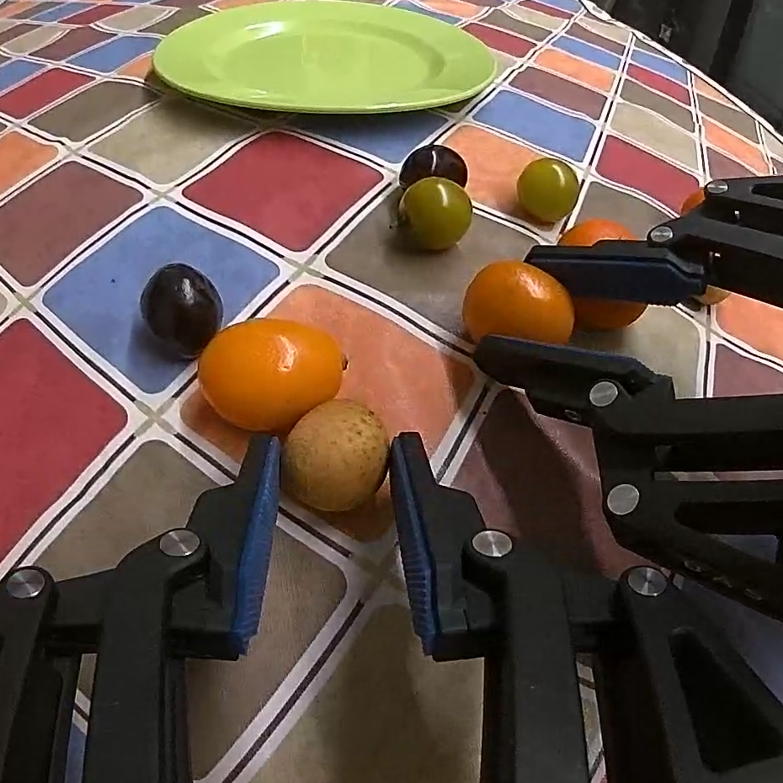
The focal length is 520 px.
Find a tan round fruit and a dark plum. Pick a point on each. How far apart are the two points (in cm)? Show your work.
Tan round fruit: pixel (335, 455), depth ~ 11.6 cm
Dark plum: pixel (180, 307), depth ~ 14.6 cm
Difference across the image ~ 5.7 cm
Depth difference = 14.6 - 11.6 = 3.0 cm
Distance = sqrt(difference across the image**2 + depth difference**2) = sqrt(5.7**2 + 3.0**2) = 6.4 cm
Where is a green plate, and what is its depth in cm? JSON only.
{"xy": [324, 59], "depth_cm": 31.7}
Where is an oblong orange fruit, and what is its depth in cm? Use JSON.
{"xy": [269, 371], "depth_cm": 12.7}
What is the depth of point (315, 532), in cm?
12.4
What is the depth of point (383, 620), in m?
0.109
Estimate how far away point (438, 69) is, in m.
0.305
